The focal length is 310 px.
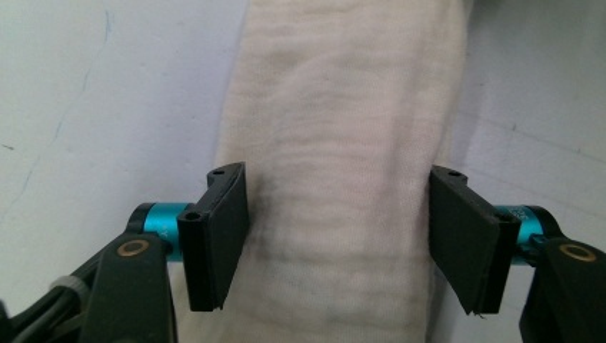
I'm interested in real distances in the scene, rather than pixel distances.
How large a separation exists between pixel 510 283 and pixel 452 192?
5.2 centimetres

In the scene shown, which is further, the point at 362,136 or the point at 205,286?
the point at 362,136

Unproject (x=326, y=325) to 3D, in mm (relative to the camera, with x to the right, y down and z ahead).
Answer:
(6, 40, 81)

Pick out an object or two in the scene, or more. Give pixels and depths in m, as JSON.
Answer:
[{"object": "cloth", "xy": [343, 143], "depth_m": 0.088}]

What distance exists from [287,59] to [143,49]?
0.203 ft

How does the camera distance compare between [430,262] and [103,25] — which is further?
[103,25]

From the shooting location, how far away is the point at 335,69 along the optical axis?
9.2cm

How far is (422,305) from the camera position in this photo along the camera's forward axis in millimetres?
84

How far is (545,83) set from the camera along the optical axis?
11.8 cm

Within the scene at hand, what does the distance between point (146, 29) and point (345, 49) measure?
3.16 inches

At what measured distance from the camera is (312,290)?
81 millimetres

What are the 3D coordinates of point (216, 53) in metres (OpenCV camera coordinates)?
(-0.033, -0.045, 0.118)

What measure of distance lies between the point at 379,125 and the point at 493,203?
0.055m

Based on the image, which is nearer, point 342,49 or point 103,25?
point 342,49

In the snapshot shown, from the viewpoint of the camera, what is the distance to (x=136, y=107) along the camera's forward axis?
0.113 metres

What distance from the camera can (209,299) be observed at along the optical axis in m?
0.066

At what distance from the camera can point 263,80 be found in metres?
0.096

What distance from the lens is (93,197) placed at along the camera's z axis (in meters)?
0.106
